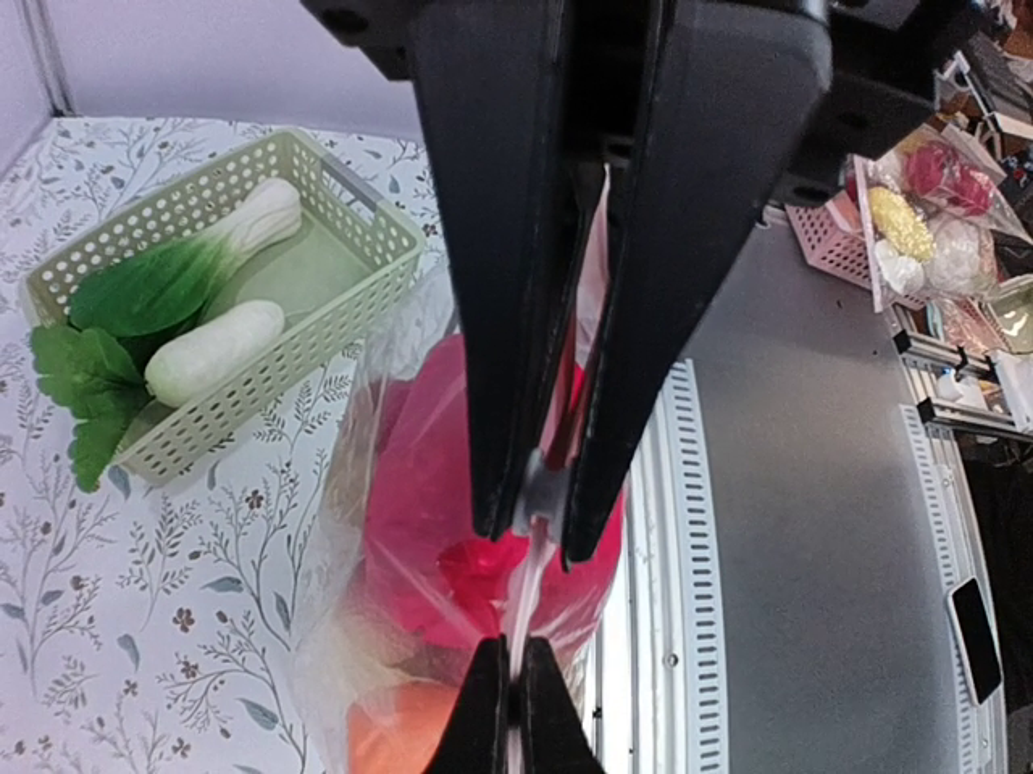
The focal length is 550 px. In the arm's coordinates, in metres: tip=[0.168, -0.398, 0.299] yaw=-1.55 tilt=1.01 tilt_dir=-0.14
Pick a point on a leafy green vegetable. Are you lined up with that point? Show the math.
Leafy green vegetable: at (87, 371)
Spot straight below the gripper: (409, 670)
Error right in the picture ≈ -0.237 m
Error up in the picture ≈ 0.148 m
Picture right, in the arm's axes = (cos(yaw), sin(yaw)) = (cos(-1.55), sin(-1.55)) = (0.021, -1.000)
Picture up, in the arm's axes = (-sin(yaw), cos(yaw)) = (1.000, 0.021)
Move = error right × picture right + error up × picture up = -0.237 × (0.021, -1.000) + 0.148 × (1.000, 0.021) = (0.143, 0.240) m
Goal = tip + move = (0.168, -0.398) + (0.143, 0.240) = (0.311, -0.158) m
Length of the move = √(0.143² + 0.240²) = 0.279 m
Lined up (within 0.02 m)? 0.279 ≥ 0.02, so no
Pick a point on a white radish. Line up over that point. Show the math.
White radish: at (196, 362)
Spot straight below the gripper: (409, 670)
Error right in the picture ≈ -0.172 m
Error up in the picture ≈ 0.184 m
Picture right, in the arm's axes = (cos(yaw), sin(yaw)) = (cos(-1.55), sin(-1.55)) = (0.021, -1.000)
Picture up, in the arm's axes = (-sin(yaw), cos(yaw)) = (1.000, 0.021)
Move = error right × picture right + error up × picture up = -0.172 × (0.021, -1.000) + 0.184 × (1.000, 0.021) = (0.180, 0.176) m
Goal = tip + move = (0.168, -0.398) + (0.180, 0.176) = (0.348, -0.222) m
Length of the move = √(0.180² + 0.176²) = 0.252 m
Lined up before moving (within 0.02 m)? 0.252 ≥ 0.02, so no
